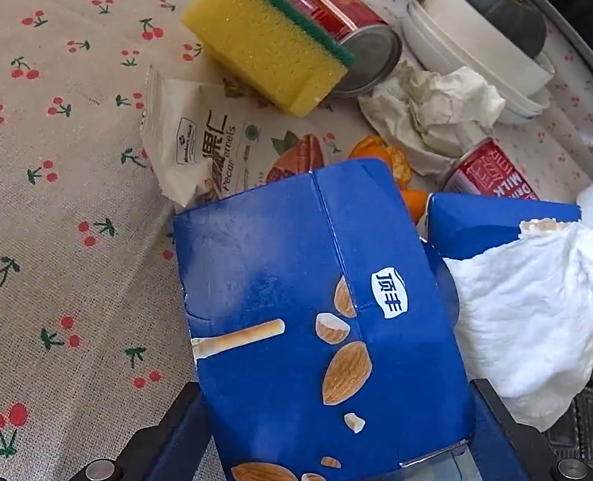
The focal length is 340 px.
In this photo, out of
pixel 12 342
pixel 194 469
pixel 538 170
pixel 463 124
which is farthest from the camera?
pixel 538 170

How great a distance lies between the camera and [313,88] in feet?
0.460

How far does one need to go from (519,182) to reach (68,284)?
225 millimetres

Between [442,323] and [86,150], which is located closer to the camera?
[442,323]

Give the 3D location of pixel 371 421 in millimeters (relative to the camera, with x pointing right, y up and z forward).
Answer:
(17, -43, 86)

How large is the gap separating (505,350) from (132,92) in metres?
0.200

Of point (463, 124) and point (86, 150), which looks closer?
point (86, 150)

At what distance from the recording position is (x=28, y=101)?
0.145m

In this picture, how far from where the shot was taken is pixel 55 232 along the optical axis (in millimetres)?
131

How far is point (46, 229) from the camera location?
12.9cm

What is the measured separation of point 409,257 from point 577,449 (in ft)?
0.499

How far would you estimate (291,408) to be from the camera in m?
0.090

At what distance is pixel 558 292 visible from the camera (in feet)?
0.328

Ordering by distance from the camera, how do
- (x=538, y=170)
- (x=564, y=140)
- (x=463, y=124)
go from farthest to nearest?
(x=564, y=140), (x=538, y=170), (x=463, y=124)

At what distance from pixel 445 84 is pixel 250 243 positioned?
157 millimetres

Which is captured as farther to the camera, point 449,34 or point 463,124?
point 449,34

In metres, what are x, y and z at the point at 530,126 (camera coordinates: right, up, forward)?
(0.284, 0.147, 0.410)

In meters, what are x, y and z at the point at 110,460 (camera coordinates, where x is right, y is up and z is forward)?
(-0.041, -0.045, 0.068)

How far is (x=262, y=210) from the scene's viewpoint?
0.110 metres

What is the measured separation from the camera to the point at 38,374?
10.5cm

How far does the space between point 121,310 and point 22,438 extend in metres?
0.060

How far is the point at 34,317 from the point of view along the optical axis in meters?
0.113

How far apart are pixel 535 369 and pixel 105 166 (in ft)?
0.592
